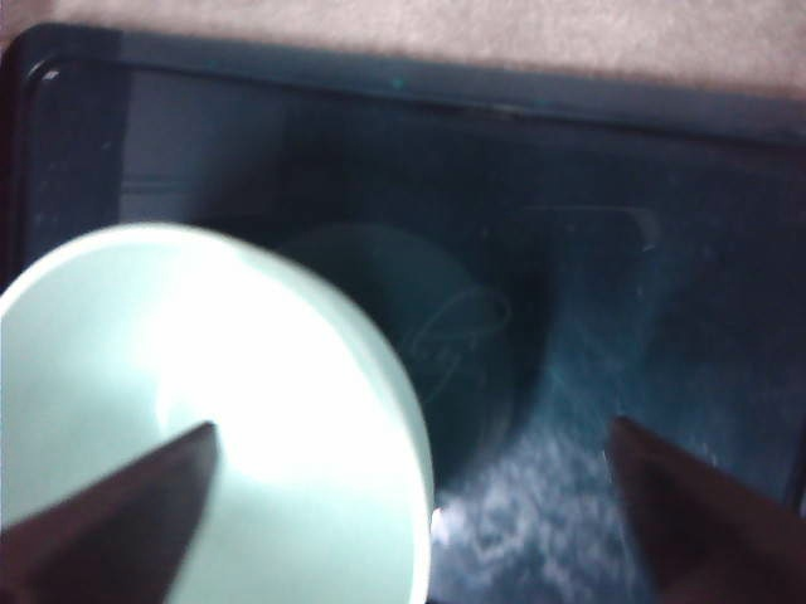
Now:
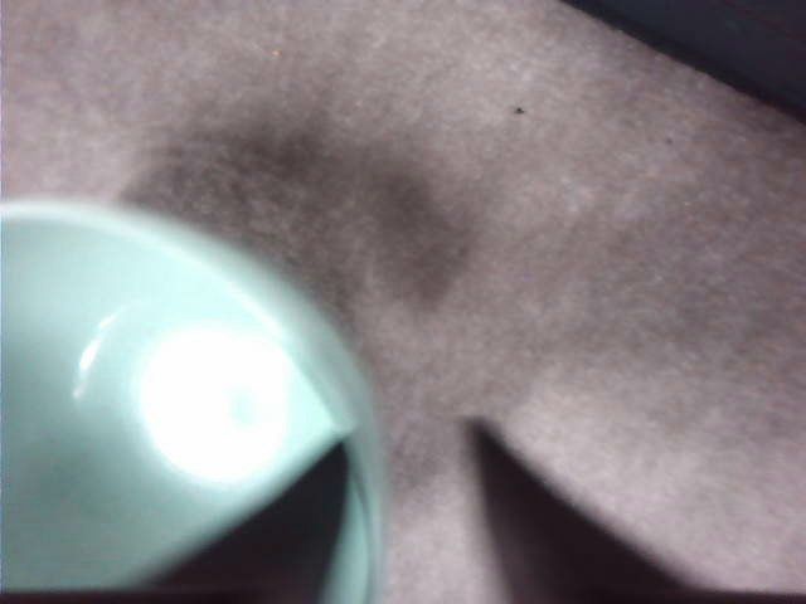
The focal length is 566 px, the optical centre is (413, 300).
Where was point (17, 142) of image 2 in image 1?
out of view
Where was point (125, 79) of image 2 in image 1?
out of view
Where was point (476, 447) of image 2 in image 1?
on the gripper
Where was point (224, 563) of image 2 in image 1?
on the gripper
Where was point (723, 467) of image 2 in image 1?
out of view
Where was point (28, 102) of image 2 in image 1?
out of view
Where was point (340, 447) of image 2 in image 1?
on the gripper
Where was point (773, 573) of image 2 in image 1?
out of view
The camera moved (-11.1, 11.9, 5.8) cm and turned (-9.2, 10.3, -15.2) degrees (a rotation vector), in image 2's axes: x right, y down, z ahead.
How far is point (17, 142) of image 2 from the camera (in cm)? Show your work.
Same point in image 1: out of view, so can't triangulate
Depth by eye ≈ 15.4 cm
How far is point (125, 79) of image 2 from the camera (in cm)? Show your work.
Same point in image 1: out of view, so can't triangulate
Depth by eye ≈ 14.6 cm
